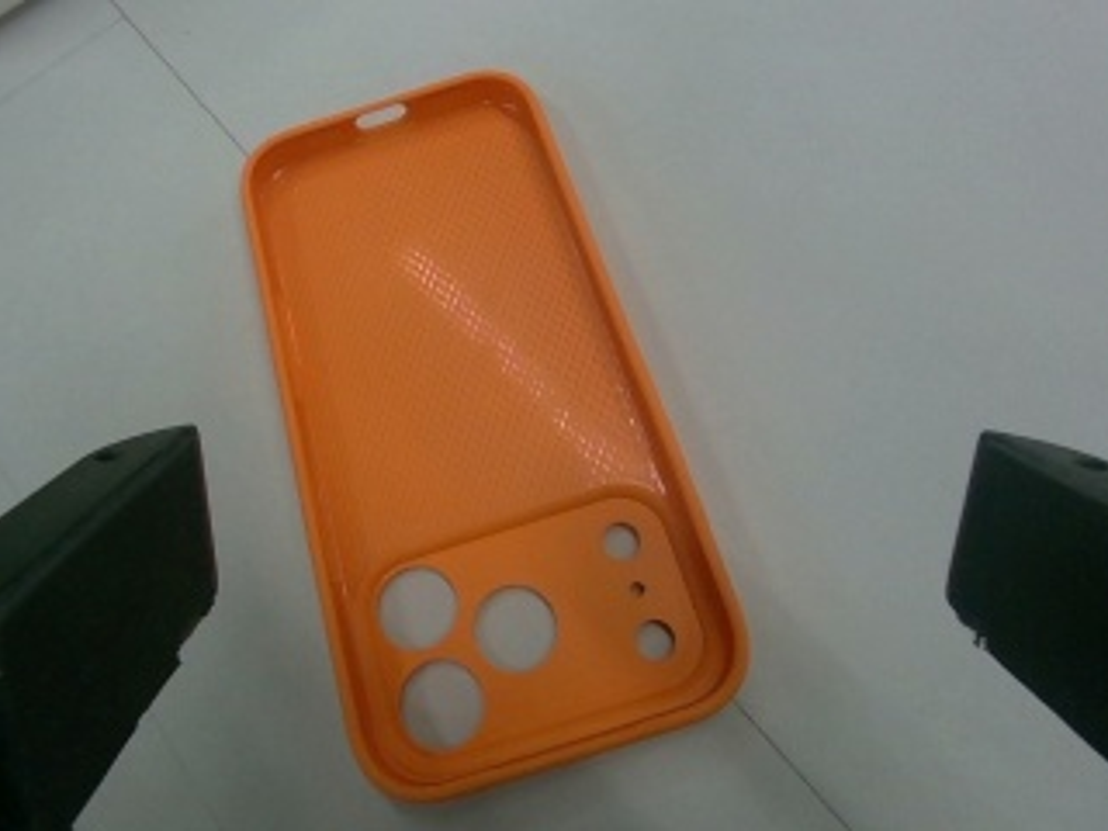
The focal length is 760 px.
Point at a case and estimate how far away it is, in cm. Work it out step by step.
Position in the image: (486, 417)
Opposite edges: (299, 487), (649, 377)
Span in pixels = sqrt((649 - 299)**2 + (487 - 377)**2) = 367 px
Physical span ~ 7.7 cm
Distance = focal length * physical span / span in pixels = 760 * 7.7 / 367 = 15.9 cm
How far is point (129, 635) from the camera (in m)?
0.074
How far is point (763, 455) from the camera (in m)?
0.158
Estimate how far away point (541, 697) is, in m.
0.146
